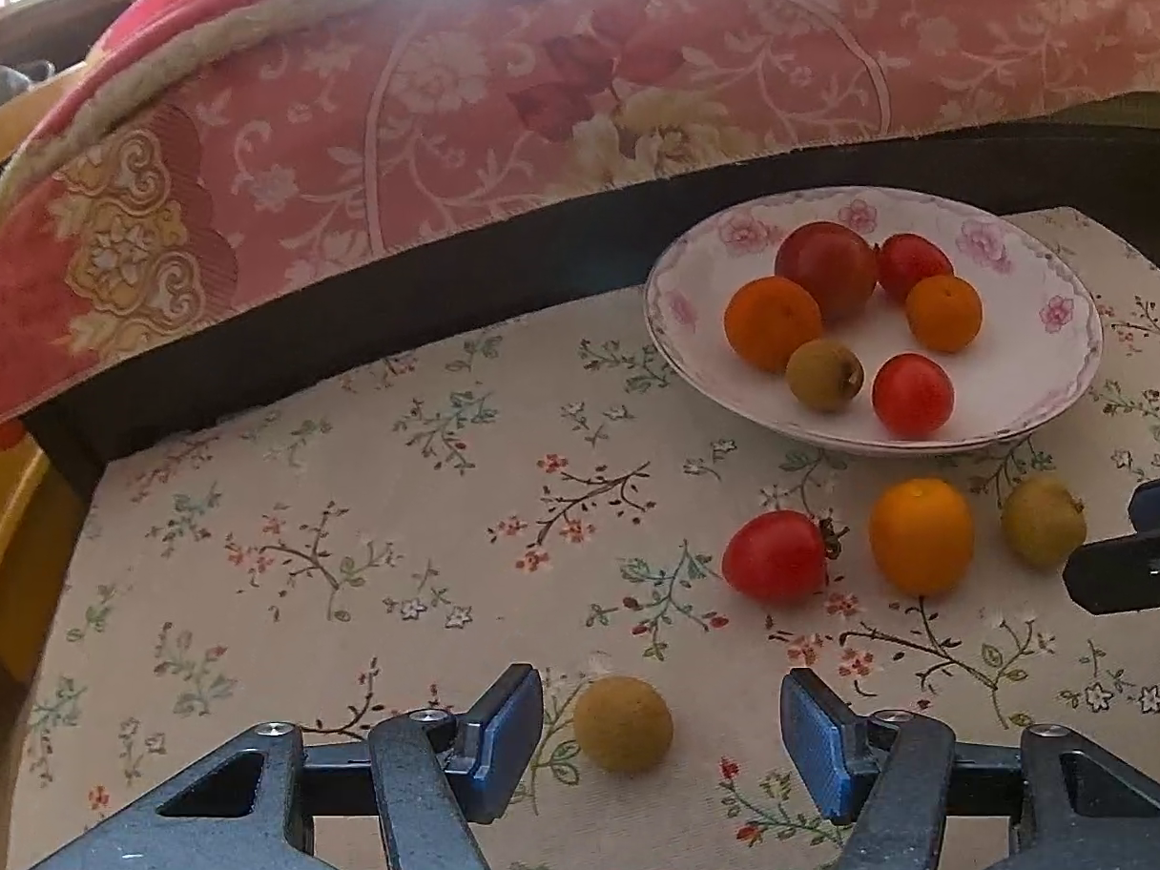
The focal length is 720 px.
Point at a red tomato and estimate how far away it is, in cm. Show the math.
Pixel: (776, 557)
Edges: (722, 557), (826, 557)
Span in pixels = 826 - 722 = 104 px
Real span ≈ 3.0 cm
Depth = focal length · real span / span in pixels = 720 · 3.0 / 104 = 20.8 cm
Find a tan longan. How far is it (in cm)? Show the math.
Pixel: (621, 722)
Edges: (571, 726), (673, 726)
Span in pixels = 673 - 571 = 102 px
Real span ≈ 2.6 cm
Depth = focal length · real span / span in pixels = 720 · 2.6 / 102 = 18.4 cm
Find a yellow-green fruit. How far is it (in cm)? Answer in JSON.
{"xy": [1042, 521], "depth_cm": 19.6}
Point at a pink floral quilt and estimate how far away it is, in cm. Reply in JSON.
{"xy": [497, 123], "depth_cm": 27.2}
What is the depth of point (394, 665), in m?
0.214
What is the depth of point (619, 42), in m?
0.264
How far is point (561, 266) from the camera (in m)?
0.321
